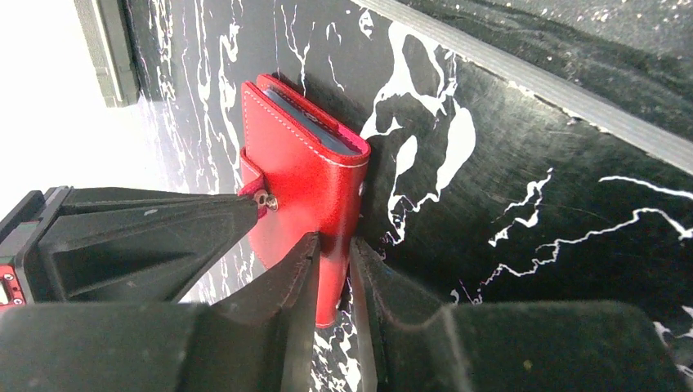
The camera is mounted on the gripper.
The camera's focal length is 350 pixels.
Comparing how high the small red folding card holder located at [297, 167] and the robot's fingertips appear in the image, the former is higher.
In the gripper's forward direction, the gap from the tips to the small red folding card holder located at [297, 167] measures 16 millimetres.
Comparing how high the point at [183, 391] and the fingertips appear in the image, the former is lower.
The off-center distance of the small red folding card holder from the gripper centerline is 14 millimetres left.
